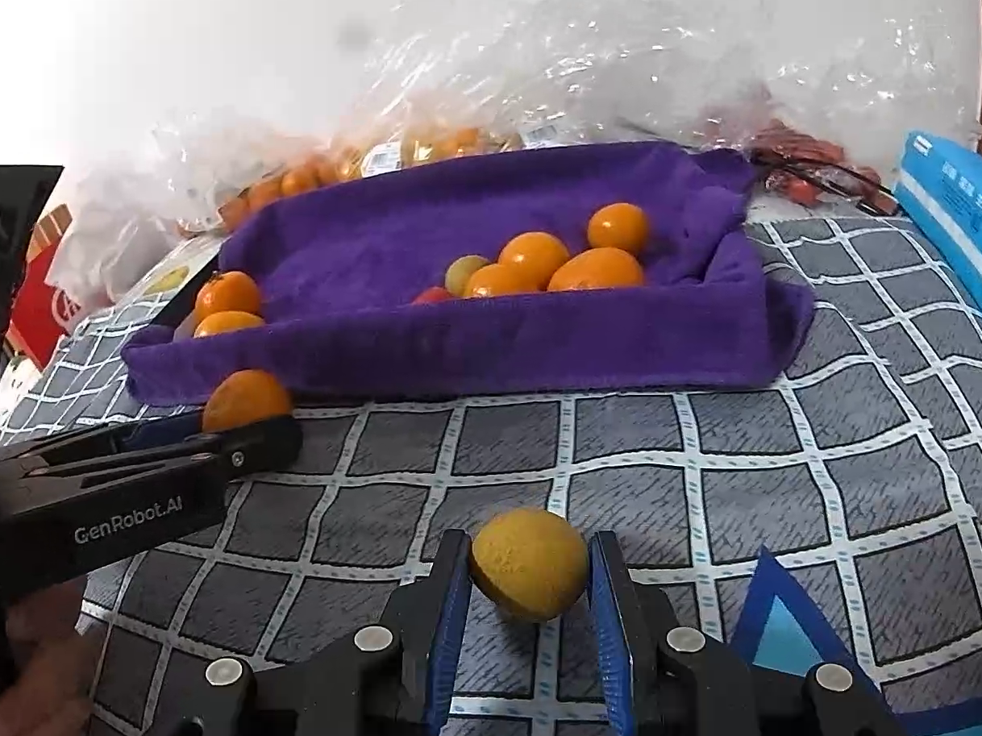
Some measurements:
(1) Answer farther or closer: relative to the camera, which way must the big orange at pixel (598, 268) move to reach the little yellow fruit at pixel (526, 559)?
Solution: closer
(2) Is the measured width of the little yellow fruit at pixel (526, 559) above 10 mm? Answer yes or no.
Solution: yes
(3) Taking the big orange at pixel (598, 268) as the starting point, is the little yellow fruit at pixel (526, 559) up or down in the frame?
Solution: down
